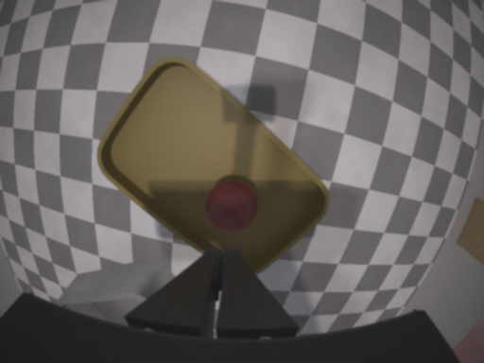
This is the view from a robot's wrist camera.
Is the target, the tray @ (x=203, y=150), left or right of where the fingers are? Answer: left
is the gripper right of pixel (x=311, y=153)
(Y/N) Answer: N
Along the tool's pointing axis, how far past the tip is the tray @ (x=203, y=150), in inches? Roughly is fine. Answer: 3 in
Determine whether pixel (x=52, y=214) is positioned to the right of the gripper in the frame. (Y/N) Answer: N
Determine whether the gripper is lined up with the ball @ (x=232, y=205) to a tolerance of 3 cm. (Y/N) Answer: Y
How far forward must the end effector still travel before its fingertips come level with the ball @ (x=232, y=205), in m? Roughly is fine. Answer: 0.04 m
